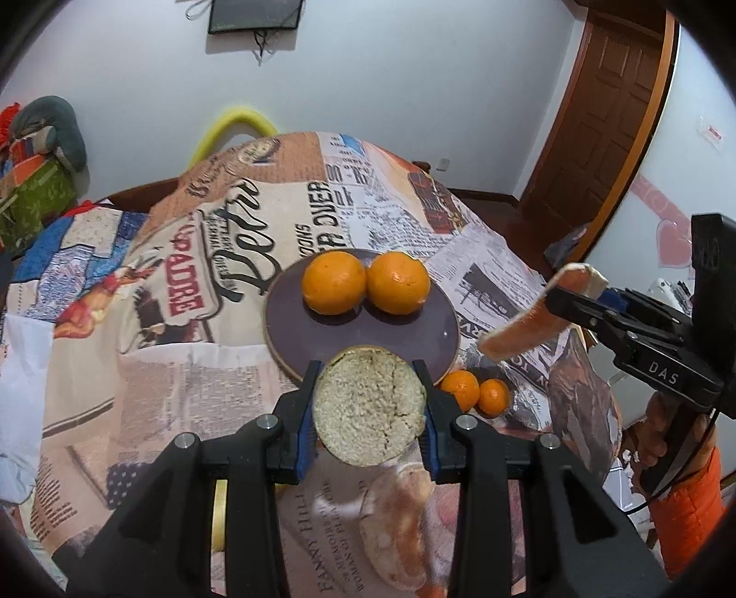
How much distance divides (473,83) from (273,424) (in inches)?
75.50

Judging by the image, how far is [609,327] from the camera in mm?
117

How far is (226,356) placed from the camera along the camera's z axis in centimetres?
22.2

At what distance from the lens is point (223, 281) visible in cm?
28.7

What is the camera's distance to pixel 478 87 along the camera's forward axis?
4.266 ft

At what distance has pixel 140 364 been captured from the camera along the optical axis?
0.191 metres

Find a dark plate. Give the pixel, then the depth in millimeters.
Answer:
[322, 331], 267 millimeters

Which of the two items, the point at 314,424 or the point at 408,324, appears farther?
the point at 408,324

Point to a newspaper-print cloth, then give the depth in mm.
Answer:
(152, 368), 188 mm

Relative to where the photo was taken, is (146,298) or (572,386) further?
(572,386)

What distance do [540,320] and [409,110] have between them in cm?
158.4

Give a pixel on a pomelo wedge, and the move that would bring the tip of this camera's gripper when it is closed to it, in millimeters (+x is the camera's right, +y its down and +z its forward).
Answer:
[369, 410], offset (0, 3, -42)

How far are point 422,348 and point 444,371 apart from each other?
3.7 cm

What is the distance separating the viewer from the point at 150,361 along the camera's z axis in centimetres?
19.2

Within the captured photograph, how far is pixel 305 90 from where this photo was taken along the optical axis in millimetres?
1078

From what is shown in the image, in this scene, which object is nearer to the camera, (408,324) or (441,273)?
(408,324)

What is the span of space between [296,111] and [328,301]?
1.321 metres

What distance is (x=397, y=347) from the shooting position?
27.1 cm

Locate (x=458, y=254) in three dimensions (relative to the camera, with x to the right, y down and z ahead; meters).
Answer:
(0.132, -0.063, 0.401)

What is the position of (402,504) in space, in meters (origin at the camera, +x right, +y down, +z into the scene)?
(0.023, 0.141, 0.154)
